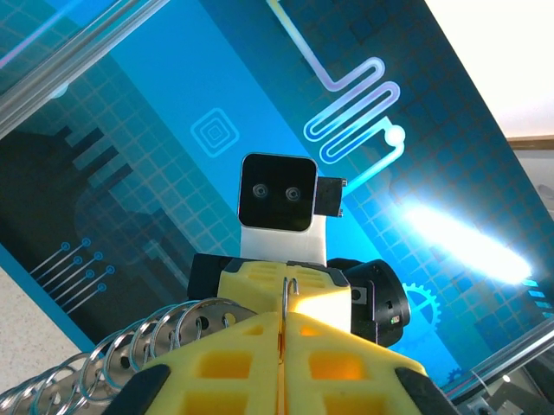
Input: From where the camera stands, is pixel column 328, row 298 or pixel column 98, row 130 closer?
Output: Pixel column 328, row 298
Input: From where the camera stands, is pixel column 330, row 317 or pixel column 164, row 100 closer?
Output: Pixel column 330, row 317
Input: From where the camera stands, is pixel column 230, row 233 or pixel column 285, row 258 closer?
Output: Pixel column 285, row 258
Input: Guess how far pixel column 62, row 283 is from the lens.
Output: Around 27.3 in
